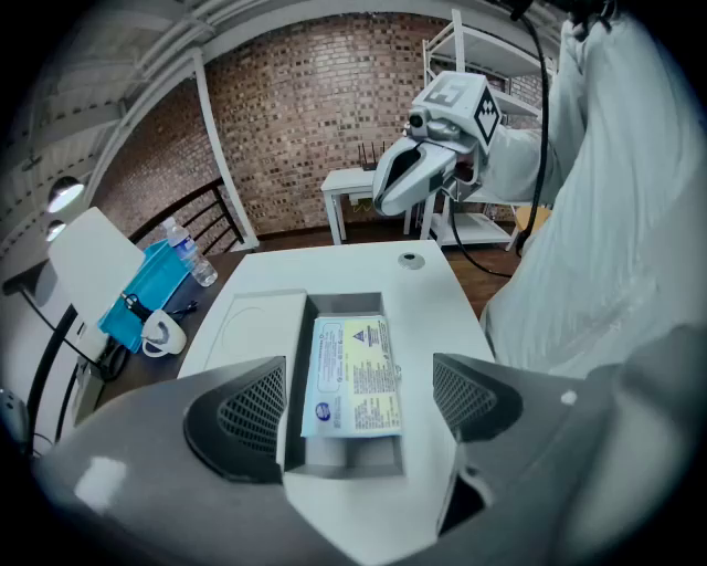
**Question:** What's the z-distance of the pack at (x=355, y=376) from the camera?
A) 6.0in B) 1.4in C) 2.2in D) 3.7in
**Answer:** A

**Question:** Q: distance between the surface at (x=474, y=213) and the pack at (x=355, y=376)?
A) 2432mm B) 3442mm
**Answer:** A

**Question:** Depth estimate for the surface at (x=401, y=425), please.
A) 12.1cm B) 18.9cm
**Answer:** A

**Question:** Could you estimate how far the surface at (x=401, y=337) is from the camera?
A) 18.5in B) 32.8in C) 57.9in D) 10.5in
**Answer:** D

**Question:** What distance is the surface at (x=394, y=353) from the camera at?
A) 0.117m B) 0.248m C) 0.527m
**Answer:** B

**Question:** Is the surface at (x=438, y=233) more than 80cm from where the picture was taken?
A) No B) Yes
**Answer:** B

